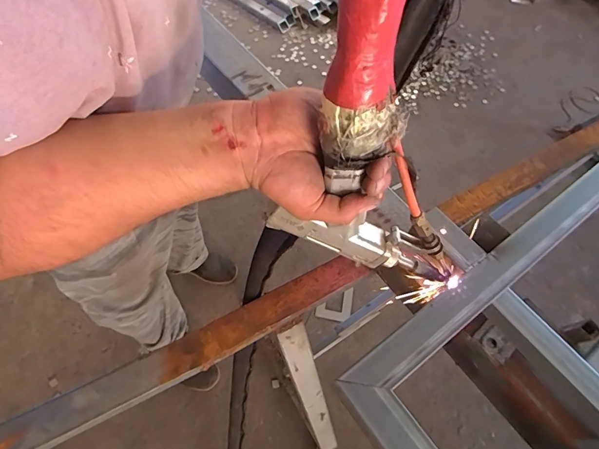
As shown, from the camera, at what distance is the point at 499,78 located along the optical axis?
1.810m

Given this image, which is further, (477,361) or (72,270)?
(72,270)

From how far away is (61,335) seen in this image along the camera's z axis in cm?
114.4

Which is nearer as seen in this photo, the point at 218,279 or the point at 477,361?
the point at 477,361

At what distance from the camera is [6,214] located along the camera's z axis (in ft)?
0.859

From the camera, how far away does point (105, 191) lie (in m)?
0.274

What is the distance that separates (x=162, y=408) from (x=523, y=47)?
7.606 feet

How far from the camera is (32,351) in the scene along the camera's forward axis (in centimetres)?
110.3

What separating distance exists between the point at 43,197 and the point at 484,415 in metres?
1.255

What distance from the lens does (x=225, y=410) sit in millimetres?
1073

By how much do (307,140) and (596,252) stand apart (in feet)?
5.020

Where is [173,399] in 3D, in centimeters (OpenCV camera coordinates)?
(-36.9, 51.4, 107.2)

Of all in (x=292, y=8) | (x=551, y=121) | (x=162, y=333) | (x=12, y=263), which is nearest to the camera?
(x=12, y=263)

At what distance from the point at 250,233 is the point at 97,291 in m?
0.681

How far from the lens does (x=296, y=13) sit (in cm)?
190.9

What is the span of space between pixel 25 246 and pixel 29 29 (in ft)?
0.521

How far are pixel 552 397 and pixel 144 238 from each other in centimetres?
64.6

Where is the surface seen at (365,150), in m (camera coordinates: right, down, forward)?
(0.050, -0.056, 0.274)

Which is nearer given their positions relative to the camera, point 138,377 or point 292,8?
point 138,377

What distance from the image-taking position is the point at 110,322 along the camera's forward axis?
0.784 meters

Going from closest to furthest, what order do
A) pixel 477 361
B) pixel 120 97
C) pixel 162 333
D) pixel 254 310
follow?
pixel 120 97, pixel 477 361, pixel 254 310, pixel 162 333

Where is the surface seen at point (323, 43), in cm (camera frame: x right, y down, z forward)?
(12.2, -92.9, 187.0)

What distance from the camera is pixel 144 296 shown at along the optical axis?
0.761 meters
